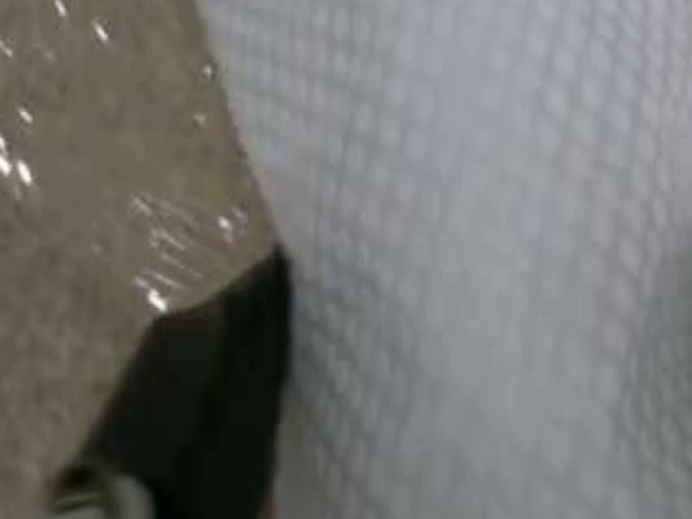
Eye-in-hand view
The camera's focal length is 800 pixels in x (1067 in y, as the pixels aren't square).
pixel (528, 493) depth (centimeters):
9.9
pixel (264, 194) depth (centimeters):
13.1
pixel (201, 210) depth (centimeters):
13.4
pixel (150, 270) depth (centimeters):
13.1
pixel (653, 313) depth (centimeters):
10.6
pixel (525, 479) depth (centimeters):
10.0
